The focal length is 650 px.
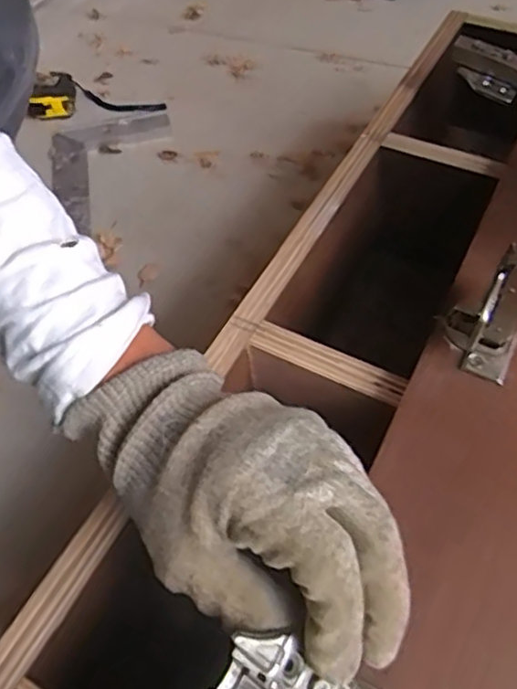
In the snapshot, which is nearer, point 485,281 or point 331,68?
point 485,281

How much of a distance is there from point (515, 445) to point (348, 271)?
31.8cm

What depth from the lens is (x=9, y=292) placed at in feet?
0.95

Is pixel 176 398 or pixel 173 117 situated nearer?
pixel 176 398

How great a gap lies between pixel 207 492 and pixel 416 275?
38.4 centimetres

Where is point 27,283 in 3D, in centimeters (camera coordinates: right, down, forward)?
(-10.0, -2.8, 28.9)

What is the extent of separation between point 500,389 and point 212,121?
54.2cm

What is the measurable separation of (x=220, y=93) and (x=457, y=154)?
41.8 cm

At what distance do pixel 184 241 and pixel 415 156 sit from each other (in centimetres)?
27.9

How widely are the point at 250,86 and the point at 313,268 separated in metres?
0.32

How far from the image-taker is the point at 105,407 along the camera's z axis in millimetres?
290

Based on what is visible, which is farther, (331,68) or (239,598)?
(331,68)

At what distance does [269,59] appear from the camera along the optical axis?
2.728 ft

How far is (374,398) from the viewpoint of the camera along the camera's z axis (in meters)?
0.37

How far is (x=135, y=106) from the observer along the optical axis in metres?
0.79

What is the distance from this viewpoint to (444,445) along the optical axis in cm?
33.2

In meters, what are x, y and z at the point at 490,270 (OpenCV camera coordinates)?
(0.138, -0.044, 0.376)

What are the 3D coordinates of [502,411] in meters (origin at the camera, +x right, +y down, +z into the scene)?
(0.126, 0.034, 0.337)

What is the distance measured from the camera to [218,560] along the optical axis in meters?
0.26

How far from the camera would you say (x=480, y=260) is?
387 millimetres

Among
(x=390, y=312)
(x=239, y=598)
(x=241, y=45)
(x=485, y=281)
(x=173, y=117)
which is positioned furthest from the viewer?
(x=241, y=45)

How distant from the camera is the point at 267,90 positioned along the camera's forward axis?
79.7 cm

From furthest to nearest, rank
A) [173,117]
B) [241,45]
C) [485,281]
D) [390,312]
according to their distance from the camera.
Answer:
[241,45]
[173,117]
[390,312]
[485,281]
